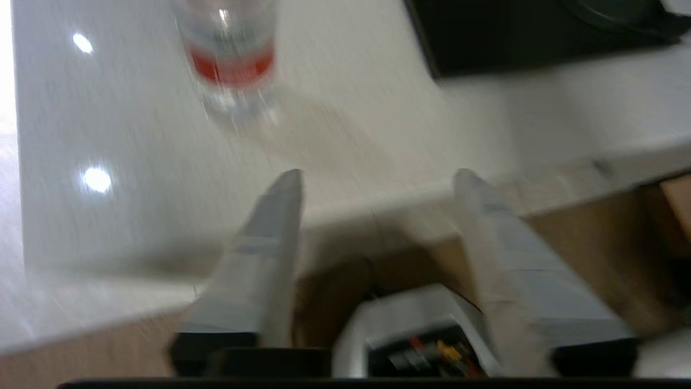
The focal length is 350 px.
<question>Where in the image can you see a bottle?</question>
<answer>(231, 59)</answer>
